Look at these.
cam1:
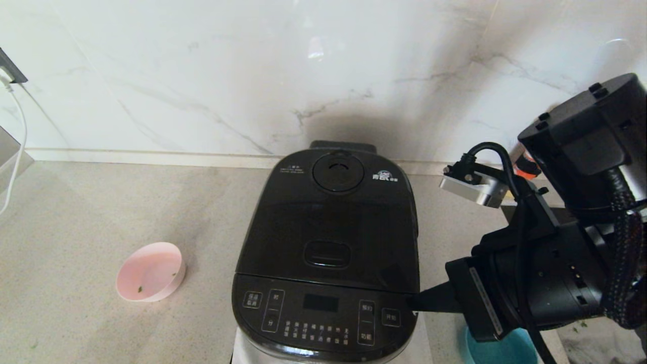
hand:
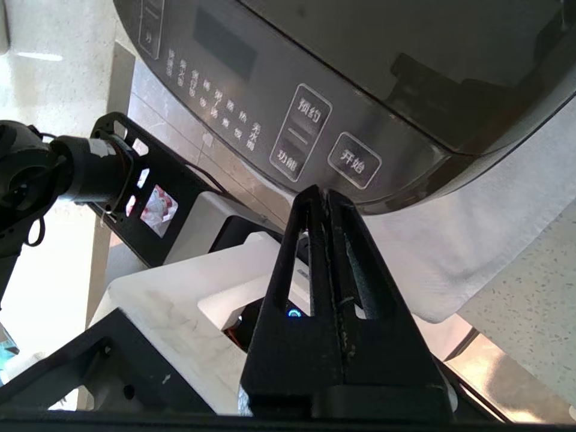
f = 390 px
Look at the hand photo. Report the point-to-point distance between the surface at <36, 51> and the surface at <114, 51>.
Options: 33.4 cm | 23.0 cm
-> 23.0 cm
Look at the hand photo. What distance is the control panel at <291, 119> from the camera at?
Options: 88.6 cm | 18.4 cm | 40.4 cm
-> 18.4 cm
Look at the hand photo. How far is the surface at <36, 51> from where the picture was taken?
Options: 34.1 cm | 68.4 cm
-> 68.4 cm
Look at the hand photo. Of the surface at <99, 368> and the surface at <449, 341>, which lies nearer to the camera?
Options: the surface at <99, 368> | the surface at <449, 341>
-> the surface at <99, 368>
